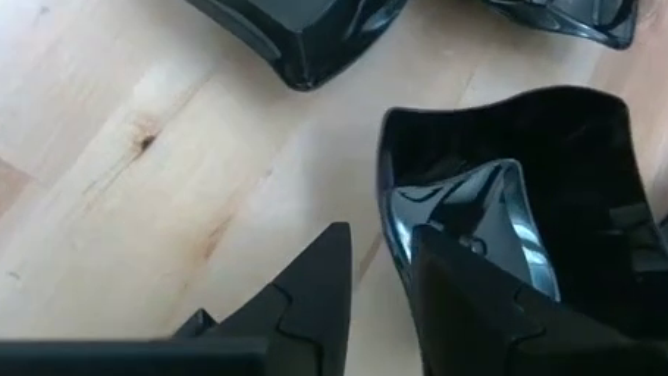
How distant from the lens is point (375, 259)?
158 mm

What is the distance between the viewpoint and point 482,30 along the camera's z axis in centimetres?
18.0

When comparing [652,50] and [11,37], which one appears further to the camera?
[652,50]

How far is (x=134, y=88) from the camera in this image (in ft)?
0.48

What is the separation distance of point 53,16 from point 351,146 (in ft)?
0.34

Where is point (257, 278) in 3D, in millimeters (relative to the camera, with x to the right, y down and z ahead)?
(-23, 28, 148)

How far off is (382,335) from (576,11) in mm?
133

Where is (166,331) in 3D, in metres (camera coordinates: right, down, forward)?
(-0.049, 0.041, 0.141)

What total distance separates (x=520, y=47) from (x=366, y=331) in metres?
0.12

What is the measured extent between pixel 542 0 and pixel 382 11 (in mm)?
64

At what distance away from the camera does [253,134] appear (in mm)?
154

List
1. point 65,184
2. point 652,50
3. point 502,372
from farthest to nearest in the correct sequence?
point 652,50 → point 65,184 → point 502,372

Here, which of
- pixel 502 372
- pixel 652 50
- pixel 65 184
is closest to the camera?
pixel 502 372

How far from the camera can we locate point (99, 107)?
5.69 inches

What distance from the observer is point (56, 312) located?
135mm

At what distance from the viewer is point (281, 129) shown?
6.17 inches

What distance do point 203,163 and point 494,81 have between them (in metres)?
0.11

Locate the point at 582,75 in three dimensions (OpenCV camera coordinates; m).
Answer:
(0.100, -0.045, 0.188)

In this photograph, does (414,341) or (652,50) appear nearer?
(414,341)

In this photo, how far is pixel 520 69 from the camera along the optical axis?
0.18 meters

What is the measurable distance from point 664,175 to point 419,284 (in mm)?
150

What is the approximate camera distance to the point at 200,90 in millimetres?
152
